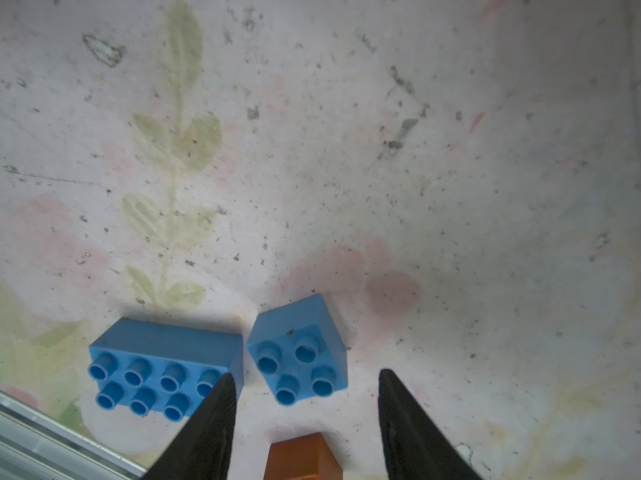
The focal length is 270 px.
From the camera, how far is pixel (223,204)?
~10.7 cm.
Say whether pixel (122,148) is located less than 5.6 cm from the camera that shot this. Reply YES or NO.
NO.
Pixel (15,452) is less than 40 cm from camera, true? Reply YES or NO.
YES.
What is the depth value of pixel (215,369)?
~11.2 cm.
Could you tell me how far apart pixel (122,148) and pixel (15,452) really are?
~22.6 cm.
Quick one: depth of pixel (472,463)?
~14.7 cm.
